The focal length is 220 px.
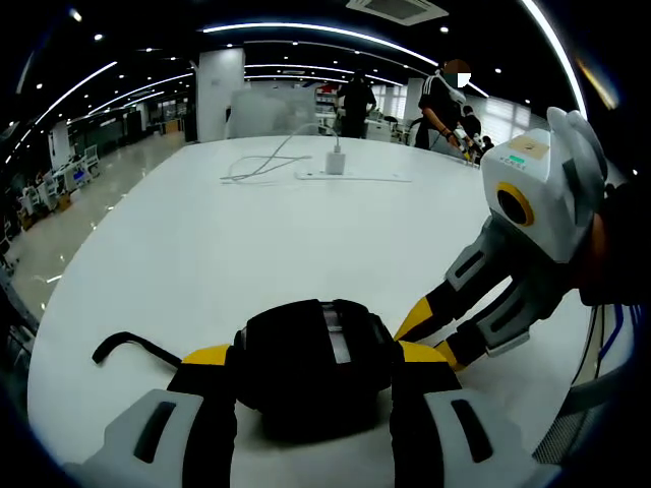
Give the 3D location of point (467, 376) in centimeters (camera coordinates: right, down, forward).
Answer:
(13.4, 11.9, 13.8)

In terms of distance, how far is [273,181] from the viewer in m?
0.433

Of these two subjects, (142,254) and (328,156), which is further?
(328,156)

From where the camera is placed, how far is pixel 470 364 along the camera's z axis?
147 mm

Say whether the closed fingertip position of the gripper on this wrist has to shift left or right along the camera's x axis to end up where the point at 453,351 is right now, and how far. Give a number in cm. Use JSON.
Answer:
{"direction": "right", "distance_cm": 8.5}

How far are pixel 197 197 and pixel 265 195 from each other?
137mm

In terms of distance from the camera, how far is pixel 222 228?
28.4 cm

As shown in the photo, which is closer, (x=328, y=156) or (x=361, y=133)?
(x=328, y=156)

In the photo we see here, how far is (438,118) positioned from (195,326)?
1.601 m

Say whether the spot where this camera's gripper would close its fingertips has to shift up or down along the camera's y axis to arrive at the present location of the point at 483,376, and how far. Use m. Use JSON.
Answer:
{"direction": "down", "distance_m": 0.065}

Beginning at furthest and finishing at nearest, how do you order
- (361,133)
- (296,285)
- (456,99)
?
(361,133)
(456,99)
(296,285)

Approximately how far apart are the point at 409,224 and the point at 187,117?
17.815 ft

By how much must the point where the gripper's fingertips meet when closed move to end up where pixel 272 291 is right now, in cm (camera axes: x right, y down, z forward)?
(-5.2, -1.5, 9.1)

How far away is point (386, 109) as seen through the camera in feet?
17.174

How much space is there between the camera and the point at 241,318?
0.583ft

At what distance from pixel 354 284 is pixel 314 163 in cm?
43.2

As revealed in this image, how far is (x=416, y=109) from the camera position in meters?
4.807

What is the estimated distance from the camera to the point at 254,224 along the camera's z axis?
0.981 feet

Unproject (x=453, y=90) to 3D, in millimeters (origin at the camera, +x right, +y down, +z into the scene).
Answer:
(926, -1103, 1007)

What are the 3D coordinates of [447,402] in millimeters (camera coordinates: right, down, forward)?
(42, 52, 50)

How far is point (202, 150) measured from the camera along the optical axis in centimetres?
67.4

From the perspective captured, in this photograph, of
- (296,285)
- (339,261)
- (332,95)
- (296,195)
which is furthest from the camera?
(332,95)

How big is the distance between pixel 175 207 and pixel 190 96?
17.102ft

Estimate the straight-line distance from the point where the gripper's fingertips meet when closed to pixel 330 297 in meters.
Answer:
0.093

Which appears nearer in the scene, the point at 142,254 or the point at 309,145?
the point at 142,254

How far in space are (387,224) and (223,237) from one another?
0.244 meters

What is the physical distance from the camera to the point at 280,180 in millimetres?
440
